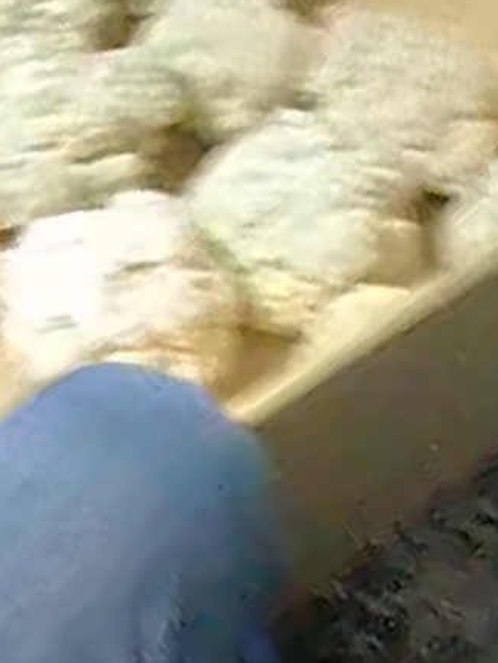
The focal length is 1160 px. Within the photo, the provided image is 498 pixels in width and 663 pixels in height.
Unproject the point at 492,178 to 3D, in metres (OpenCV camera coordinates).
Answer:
(0.216, -0.135, 1.040)

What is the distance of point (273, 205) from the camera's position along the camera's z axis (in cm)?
95.0

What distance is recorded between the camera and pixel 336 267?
3.133 ft

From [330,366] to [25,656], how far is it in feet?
0.927

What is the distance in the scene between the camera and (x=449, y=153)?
1041 mm

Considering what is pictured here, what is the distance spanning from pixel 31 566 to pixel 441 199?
0.730 m

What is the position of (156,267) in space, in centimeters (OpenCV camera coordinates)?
(-7.1, -4.8, 90.2)

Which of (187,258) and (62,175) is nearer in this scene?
(187,258)

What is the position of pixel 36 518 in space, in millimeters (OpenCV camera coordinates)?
(-73, 65, 400)

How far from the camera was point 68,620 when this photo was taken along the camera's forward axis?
395 millimetres

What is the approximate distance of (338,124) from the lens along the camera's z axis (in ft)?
3.594

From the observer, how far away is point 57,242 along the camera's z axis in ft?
3.083

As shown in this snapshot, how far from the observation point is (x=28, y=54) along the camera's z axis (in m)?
1.068

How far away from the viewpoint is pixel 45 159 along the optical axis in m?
1.017

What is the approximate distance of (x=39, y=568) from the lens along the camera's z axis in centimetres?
39.8

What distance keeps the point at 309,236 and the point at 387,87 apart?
8.15 inches

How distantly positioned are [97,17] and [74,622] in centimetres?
91.2

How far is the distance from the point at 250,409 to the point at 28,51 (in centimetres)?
57.4

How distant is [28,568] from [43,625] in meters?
0.020

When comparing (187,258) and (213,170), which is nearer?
(187,258)
